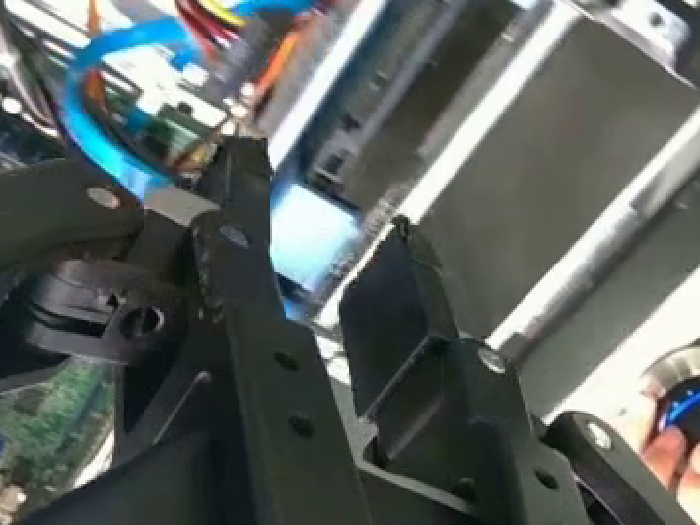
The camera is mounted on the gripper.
- the spot at (442, 2) distance from the spot at (651, 316) (meters): 0.097
- 3D distance between the spot at (444, 46) and the spot at (320, 450) (meters): 0.138
- lens-to-spot at (639, 131) distance (meters): 0.237
- more distant of the spot at (444, 46) / the spot at (320, 450): spot at (444, 46)
